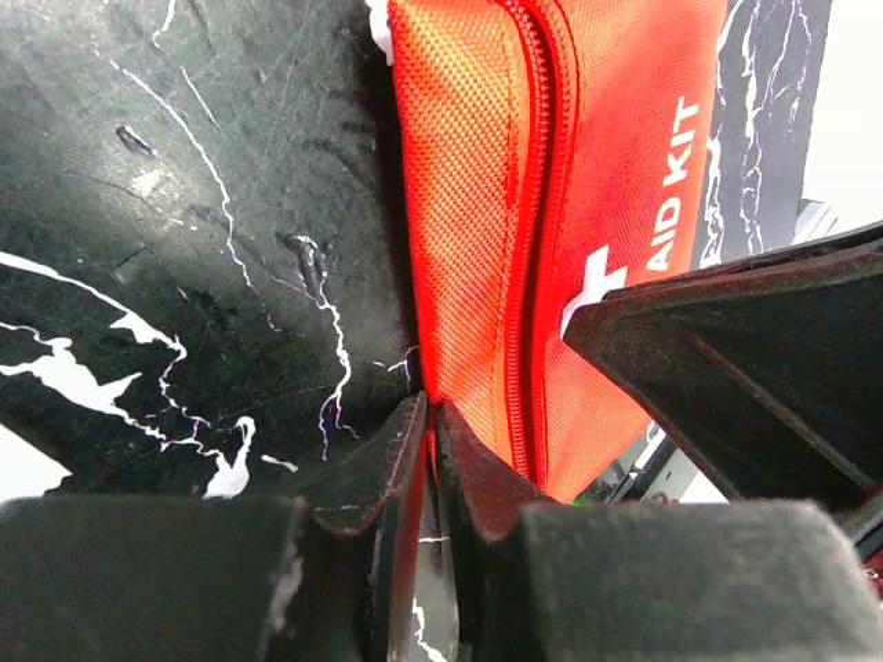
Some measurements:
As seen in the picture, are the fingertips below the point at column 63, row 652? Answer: No.
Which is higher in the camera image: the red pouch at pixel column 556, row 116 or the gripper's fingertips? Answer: The red pouch at pixel column 556, row 116.
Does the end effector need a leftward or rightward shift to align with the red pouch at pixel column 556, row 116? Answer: Right.
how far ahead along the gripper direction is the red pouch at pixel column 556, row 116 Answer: About 3.2 cm.
